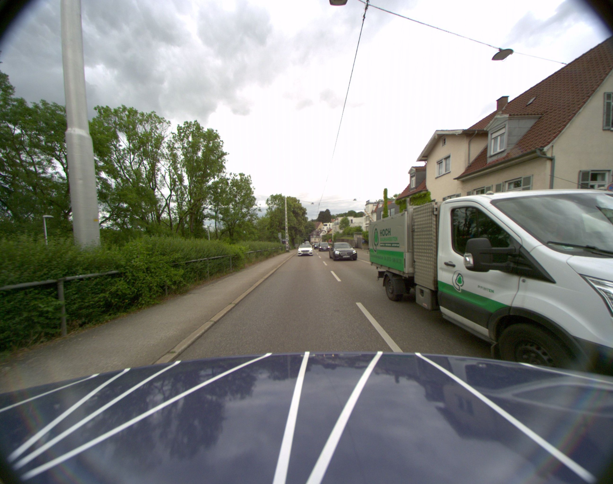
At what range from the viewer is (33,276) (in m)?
3.17

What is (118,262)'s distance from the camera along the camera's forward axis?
5.03 m

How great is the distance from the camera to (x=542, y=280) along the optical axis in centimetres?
231

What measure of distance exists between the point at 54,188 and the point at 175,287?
25.2 meters

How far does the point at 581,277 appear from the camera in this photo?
2.31 meters

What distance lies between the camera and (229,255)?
34.7 ft

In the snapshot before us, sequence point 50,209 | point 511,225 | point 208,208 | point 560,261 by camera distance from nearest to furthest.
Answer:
point 560,261 → point 511,225 → point 50,209 → point 208,208

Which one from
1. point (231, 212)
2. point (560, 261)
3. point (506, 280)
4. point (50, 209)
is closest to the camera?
point (506, 280)

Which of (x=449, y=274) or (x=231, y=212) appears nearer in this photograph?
(x=449, y=274)

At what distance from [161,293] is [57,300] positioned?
2.43 meters

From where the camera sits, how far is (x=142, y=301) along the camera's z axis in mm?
4924

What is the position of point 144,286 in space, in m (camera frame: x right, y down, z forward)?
(-3.67, 0.95, 4.86)

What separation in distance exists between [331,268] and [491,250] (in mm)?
9638

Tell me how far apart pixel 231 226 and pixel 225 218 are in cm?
752

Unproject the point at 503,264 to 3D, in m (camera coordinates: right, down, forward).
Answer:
(2.48, 0.26, 2.73)

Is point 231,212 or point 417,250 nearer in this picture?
point 417,250

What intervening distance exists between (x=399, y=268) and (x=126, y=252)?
248 inches

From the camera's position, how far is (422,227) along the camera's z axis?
3959 millimetres

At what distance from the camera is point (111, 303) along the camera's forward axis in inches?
175

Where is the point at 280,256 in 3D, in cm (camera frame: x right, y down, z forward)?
(-313, 138, 2512)

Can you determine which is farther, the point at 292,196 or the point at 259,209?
the point at 292,196

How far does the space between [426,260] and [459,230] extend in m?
0.74

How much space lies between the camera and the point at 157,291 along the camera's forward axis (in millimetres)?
5408
